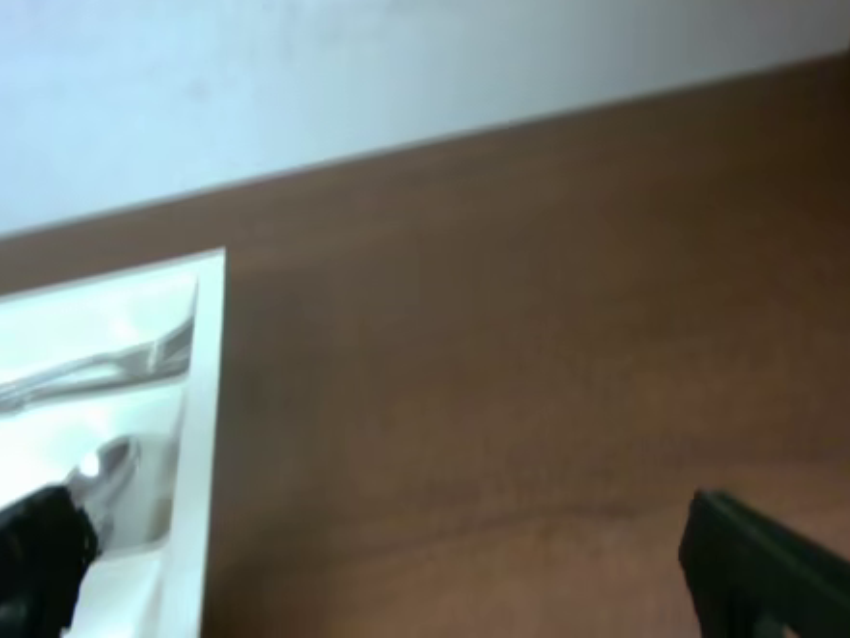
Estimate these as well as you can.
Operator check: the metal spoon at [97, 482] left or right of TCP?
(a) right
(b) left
b
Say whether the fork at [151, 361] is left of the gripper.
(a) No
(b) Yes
b
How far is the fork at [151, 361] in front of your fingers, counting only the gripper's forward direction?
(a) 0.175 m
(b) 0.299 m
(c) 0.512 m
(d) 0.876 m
b
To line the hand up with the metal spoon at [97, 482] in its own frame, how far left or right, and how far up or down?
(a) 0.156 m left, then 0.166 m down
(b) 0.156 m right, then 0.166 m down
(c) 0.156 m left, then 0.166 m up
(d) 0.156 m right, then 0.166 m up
a
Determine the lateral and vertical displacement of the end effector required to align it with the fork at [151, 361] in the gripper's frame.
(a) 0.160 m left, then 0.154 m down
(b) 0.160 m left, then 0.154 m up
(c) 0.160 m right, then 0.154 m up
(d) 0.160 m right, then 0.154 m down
a
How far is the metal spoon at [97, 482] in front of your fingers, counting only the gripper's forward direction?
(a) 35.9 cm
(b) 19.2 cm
b
